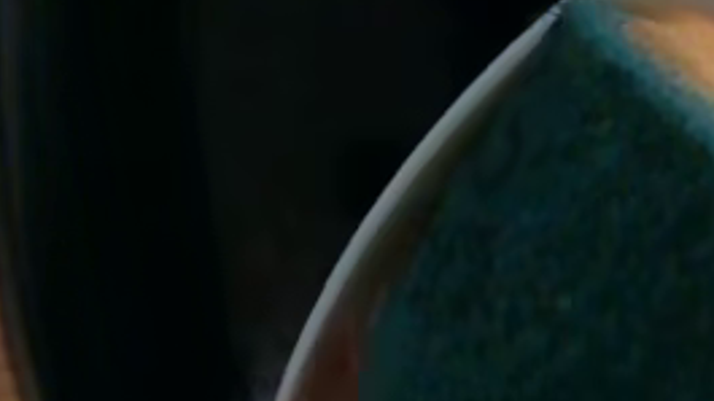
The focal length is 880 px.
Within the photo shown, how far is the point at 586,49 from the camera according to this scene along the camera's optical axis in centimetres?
8.1

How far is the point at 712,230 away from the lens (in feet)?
0.25

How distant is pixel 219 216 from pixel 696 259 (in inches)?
2.37

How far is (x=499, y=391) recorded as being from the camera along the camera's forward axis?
0.248 ft

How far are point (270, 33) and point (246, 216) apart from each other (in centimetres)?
2.3

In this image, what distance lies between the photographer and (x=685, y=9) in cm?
9.3

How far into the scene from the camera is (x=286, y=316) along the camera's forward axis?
112mm

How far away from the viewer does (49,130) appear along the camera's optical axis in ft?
0.36

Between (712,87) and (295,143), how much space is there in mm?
50

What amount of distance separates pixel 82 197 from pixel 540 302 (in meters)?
0.06

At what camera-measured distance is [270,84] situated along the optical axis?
109mm

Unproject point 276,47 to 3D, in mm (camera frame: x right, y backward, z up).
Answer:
(-10, -107, 19)

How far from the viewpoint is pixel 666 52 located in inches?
3.32

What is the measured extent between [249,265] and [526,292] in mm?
46

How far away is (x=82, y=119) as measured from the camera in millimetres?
110

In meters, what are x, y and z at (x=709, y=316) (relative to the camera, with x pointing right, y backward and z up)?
(0.032, -0.077, -0.010)

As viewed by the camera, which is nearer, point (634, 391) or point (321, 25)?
point (634, 391)

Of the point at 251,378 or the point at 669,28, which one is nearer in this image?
the point at 669,28

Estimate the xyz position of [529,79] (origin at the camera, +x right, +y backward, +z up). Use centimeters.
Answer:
(1.7, -8.5, 1.2)
